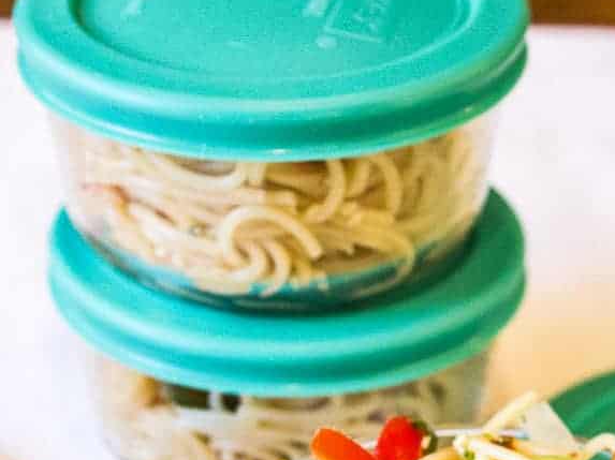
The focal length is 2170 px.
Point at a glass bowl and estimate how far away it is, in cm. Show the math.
Pixel: (276, 216)
Endpoints: (69, 216), (479, 212)
Apparent size = sqrt((479 - 69)^2 + (216 - 212)^2) = 410 px
Actual size ≈ 10.3 cm
Depth = focal length * actual size / apparent size = 2170 * 10.3 / 410 = 54.5 cm
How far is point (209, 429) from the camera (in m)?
0.568
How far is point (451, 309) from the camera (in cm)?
56.2
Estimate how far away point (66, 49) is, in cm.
53.4
